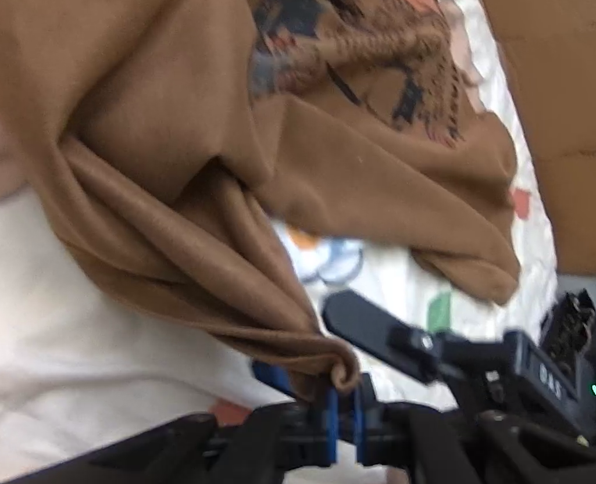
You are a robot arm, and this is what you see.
> At what distance from the camera does the spot at column 123, row 197 appear? Reply in plain English.
I'd estimate 131 millimetres.
> Checking: how far is the spot at column 123, row 197 from the spot at column 296, row 229? Reply in plain English.
They're about 140 millimetres apart.
> What's the camera's distance to the spot at column 132, row 4? Reply in plain English.
I'd say 123 millimetres.
> Guess how far the spot at column 404, row 75 is from the lens. Reply in plain English.
Close to 308 millimetres.
